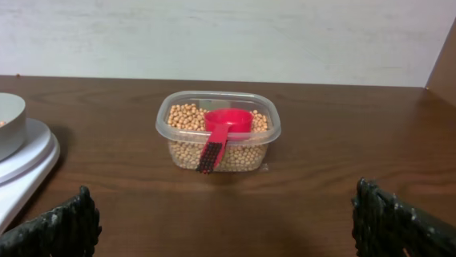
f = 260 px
The lateral correction needed for the red scoop is to the right.
The left-right offset of the scale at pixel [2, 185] with respect to the end effector is 242 mm to the left.
The scale lies ahead of the gripper tips, along the gripper axis, by 156 mm.
